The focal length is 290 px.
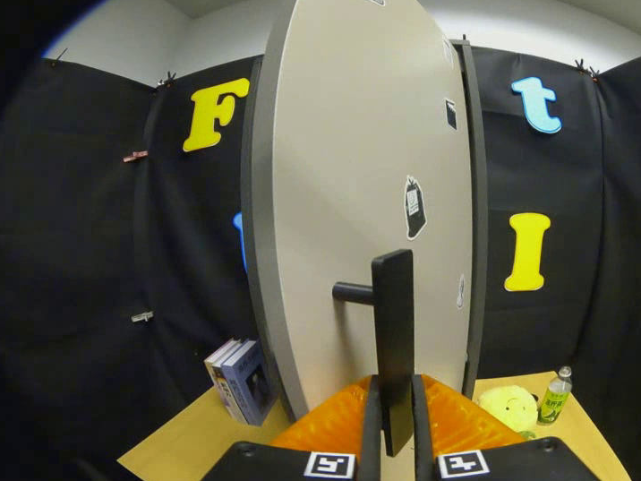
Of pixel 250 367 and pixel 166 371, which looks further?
pixel 166 371

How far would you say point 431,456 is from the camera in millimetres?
65

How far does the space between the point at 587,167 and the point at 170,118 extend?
1557 millimetres

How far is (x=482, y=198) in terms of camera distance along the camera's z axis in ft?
0.959

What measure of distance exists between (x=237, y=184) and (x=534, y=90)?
3.627ft

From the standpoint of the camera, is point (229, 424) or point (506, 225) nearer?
point (229, 424)

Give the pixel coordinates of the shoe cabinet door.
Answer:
(365,188)

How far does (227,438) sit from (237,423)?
0.244 feet

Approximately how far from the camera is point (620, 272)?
0.604 meters

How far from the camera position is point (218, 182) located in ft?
2.930

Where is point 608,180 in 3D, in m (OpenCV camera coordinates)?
(1.014, -0.284, 0.662)

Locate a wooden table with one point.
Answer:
(186, 448)

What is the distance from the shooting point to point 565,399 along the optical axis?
408mm

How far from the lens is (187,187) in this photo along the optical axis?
3.015 feet

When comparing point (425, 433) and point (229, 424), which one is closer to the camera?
point (425, 433)

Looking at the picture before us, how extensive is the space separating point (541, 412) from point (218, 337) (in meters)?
1.026

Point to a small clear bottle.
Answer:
(555, 395)

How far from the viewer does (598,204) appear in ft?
2.304

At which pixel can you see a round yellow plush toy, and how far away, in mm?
(509,408), 455 mm

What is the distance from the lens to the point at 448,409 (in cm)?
9.4

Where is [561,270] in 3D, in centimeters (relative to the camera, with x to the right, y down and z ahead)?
(84.4, 11.9, 77.9)

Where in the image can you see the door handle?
[393, 340]
